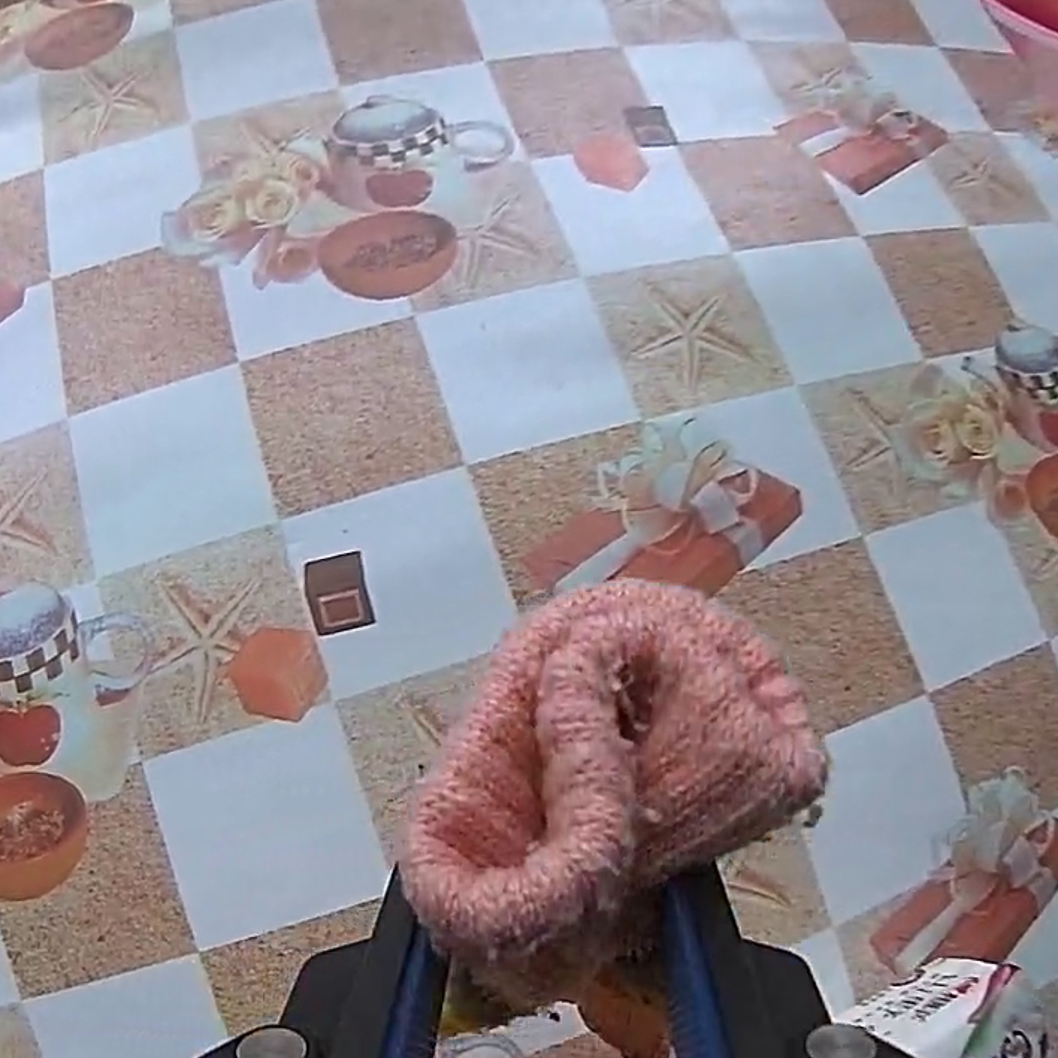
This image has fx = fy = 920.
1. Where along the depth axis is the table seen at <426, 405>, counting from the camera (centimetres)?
31.1 centimetres from the camera.
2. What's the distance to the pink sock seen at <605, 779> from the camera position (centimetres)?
Somewhere near 9.7 centimetres.
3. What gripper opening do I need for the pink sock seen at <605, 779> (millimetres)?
Around 32 millimetres, I'd say.
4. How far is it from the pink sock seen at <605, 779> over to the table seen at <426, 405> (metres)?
About 0.240 metres.
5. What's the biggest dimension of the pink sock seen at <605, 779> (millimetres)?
I make the pink sock seen at <605, 779> about 52 millimetres.
